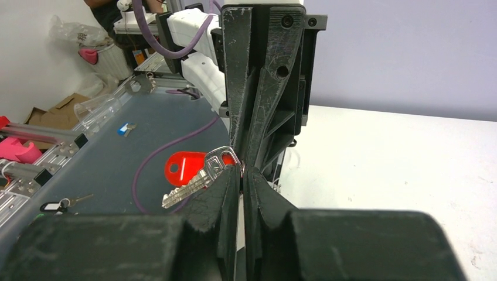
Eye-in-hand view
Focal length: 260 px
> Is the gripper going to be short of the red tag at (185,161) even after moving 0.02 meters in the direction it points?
No
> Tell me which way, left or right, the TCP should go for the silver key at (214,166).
That's left.
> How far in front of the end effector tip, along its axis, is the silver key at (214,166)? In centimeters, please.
Something like 0.6 centimeters.
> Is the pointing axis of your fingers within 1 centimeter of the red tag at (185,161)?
No
